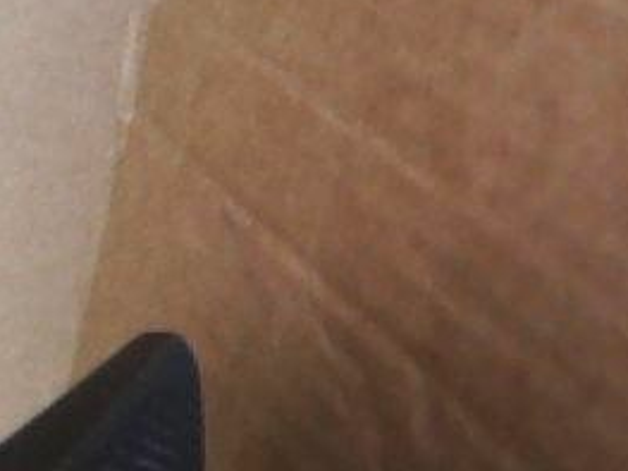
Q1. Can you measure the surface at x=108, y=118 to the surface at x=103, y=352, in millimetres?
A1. It's about 38 millimetres.

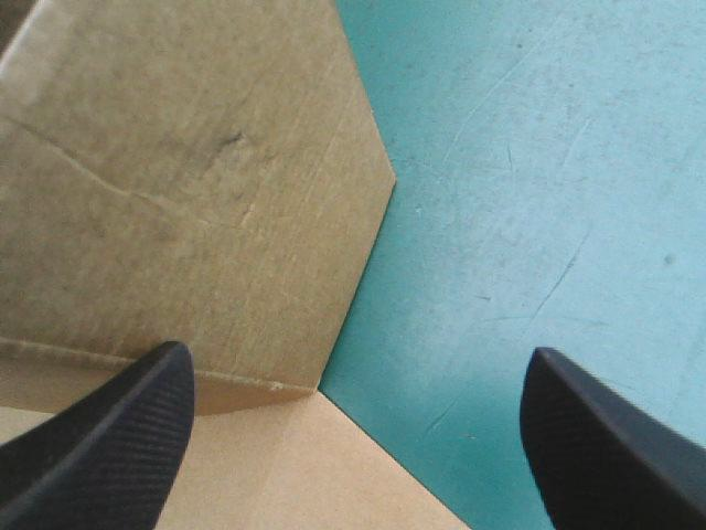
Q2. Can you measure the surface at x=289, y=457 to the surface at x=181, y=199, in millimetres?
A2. It's about 155 millimetres.

